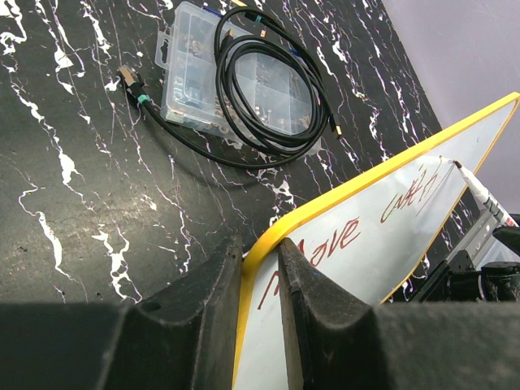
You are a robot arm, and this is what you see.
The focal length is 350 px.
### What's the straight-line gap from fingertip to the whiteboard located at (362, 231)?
92 mm

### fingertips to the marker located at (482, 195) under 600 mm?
Yes

